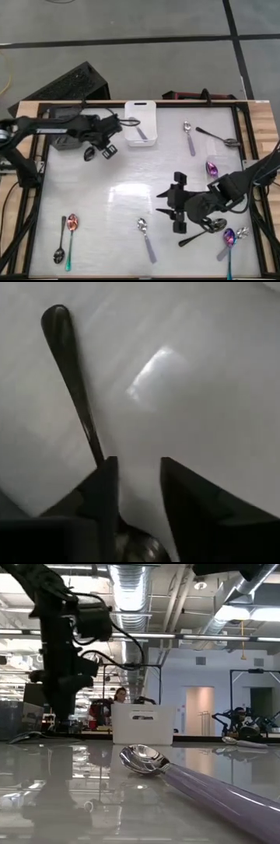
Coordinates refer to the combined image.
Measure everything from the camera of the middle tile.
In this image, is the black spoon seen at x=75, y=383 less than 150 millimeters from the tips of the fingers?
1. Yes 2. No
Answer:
1
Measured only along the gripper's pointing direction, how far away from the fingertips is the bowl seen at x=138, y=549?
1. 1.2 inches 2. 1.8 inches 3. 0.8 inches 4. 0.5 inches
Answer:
1
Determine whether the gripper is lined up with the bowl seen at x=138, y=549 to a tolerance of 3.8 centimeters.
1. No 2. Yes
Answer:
1
